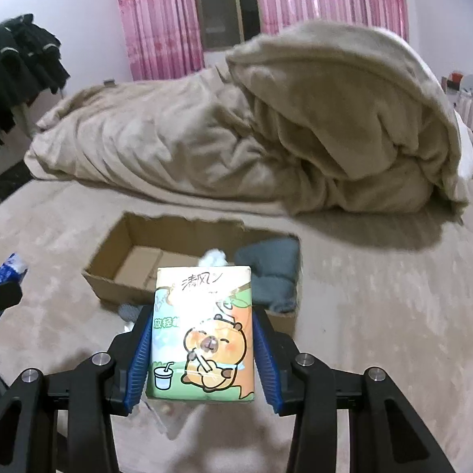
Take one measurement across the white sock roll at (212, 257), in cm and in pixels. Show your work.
True size: about 3.5 cm
Edges: (199, 258), (225, 257)
Apparent size = sqrt((225 - 199)^2 + (258 - 257)^2) = 26 px
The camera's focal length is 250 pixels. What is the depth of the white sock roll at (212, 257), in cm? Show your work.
Distance = focal length * true size / apparent size = 250 * 3.5 / 26 = 33.7 cm
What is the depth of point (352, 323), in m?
0.27
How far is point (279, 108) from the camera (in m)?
0.33
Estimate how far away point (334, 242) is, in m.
0.37
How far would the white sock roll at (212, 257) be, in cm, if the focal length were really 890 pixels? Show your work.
Distance = focal length * true size / apparent size = 890 * 3.5 / 26 = 119.8 cm
